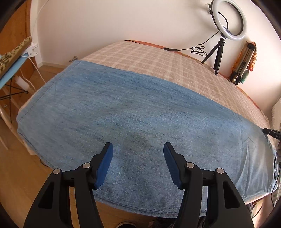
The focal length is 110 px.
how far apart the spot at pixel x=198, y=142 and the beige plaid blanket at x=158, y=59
29.0cm
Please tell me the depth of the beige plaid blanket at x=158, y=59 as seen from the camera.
32.0cm
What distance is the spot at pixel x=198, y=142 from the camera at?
14.2cm
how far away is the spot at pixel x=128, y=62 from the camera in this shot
27.9cm
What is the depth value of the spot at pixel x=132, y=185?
10.1cm
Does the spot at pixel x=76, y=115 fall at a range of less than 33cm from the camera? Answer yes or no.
Yes
